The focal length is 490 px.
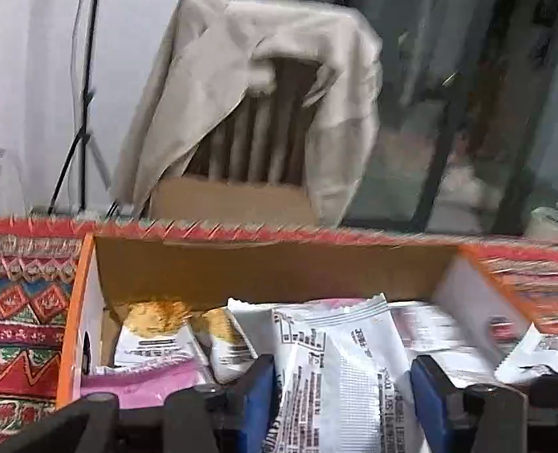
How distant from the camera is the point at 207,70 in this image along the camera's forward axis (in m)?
1.050

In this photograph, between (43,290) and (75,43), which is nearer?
(43,290)

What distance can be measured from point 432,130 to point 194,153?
1.476 m

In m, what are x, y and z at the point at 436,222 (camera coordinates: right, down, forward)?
(0.781, -0.024, 2.371)

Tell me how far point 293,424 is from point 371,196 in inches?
87.51

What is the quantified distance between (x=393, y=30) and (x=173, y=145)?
1560mm

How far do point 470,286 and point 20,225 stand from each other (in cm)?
44.3

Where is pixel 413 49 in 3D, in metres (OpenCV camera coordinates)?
(0.636, -0.876, 2.243)

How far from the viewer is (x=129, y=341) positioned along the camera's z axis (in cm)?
33.1

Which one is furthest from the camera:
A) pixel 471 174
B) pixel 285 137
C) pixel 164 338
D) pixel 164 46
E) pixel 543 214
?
pixel 471 174

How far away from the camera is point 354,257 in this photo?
16.04 inches

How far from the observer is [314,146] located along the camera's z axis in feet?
3.857

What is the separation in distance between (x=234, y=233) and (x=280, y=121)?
2.283ft

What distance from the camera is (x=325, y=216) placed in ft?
4.072

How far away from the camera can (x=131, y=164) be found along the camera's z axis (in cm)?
114.2

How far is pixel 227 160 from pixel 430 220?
4.647 feet

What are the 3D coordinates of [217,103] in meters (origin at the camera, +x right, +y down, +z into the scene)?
(-0.141, -0.275, 1.080)

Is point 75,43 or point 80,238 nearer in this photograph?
point 80,238

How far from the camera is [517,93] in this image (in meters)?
3.133

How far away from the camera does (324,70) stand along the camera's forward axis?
1.096m

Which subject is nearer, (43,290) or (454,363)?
(454,363)

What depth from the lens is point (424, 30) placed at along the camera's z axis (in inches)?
87.08

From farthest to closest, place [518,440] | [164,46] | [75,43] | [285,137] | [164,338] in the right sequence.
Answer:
[75,43], [285,137], [164,46], [164,338], [518,440]
